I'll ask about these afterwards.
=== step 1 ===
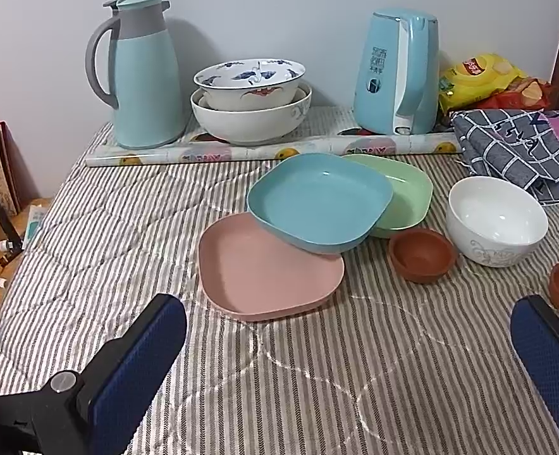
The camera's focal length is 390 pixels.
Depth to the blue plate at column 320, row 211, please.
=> The blue plate at column 320, row 211 sits about 43.1 cm away.
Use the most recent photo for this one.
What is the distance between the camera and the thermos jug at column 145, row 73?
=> Estimated at 54.0 cm.
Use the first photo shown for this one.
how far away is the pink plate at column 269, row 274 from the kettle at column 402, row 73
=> I get 35.5 cm.
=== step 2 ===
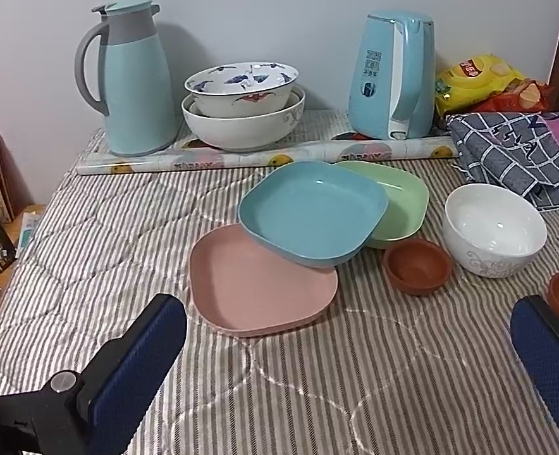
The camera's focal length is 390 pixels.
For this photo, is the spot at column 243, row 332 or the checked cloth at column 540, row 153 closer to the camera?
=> The spot at column 243, row 332 is in front.
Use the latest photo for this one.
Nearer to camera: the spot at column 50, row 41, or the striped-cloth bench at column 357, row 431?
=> Closer: the striped-cloth bench at column 357, row 431
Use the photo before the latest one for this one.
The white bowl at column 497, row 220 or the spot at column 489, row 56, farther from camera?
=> The spot at column 489, row 56 is further.
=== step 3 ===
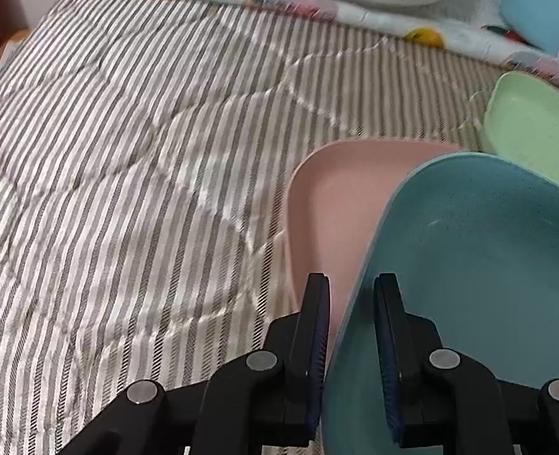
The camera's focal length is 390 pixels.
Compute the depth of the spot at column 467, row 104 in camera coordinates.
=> Close to 28.2 cm.
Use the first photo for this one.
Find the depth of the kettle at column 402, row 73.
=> I'd estimate 52.4 cm.
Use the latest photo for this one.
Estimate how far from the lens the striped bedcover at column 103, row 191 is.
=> The depth is 21.5 cm.
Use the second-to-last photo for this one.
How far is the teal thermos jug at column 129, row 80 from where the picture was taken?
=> About 52.4 cm from the camera.
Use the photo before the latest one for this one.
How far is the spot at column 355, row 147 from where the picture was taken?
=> The spot at column 355, row 147 sits about 54.9 cm away.
